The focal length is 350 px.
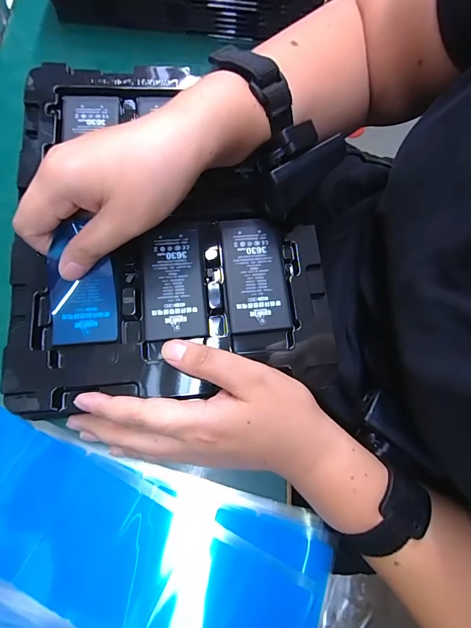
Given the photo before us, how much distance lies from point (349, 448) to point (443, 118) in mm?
202

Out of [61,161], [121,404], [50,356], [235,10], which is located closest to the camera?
[61,161]

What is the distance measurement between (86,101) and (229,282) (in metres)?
0.20

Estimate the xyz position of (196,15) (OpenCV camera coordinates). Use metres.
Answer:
(-0.040, -0.309, 0.358)

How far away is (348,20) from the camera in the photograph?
249 millimetres

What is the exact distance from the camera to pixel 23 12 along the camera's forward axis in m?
0.37

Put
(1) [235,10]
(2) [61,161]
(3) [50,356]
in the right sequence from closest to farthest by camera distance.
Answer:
(2) [61,161]
(3) [50,356]
(1) [235,10]

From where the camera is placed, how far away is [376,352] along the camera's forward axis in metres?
0.28

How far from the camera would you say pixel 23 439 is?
9.83 inches

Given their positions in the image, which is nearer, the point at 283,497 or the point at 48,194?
the point at 48,194

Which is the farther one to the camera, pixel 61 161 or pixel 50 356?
pixel 50 356

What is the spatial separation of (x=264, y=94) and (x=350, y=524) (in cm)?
27.7

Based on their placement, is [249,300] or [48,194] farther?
[249,300]

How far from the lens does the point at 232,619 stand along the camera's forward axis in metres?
0.23

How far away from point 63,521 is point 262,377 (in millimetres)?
172

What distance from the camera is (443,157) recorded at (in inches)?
7.45

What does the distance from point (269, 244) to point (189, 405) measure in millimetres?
131

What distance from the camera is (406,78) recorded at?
0.24 m

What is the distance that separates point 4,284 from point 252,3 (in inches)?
14.09

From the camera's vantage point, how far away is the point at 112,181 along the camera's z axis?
0.19 meters

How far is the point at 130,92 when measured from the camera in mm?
291

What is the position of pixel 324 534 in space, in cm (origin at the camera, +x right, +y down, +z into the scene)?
(6.2, 15.3, 23.9)

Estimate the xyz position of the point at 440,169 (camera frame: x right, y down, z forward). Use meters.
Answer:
(0.113, -0.079, 0.190)
